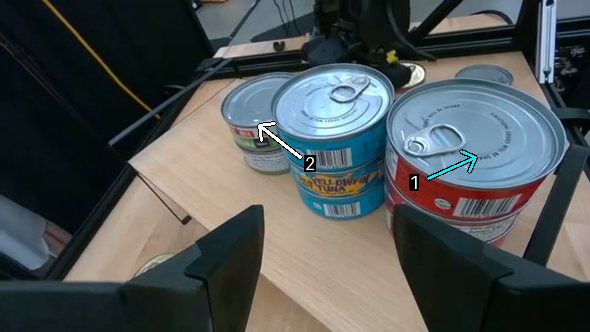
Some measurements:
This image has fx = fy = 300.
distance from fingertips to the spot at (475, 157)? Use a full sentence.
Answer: The separation between the fingertips and the spot at (475, 157) measures 9.8 cm.
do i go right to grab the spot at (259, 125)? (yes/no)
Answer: no
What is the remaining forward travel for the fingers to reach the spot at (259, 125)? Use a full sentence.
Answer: In the gripper's forward direction, the gap from the tips to the spot at (259, 125) measures 15.6 cm.
